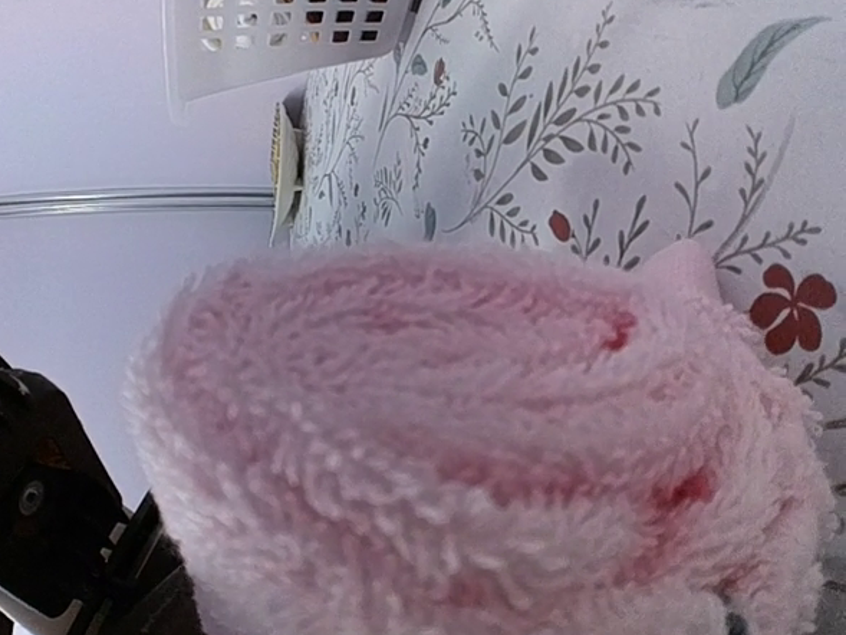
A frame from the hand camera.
**For the TCP to reach the pink towel near [433, 461], what translation is needed in the TCP frame? A rough figure will do.**
0 cm right / 5 cm up / 2 cm back

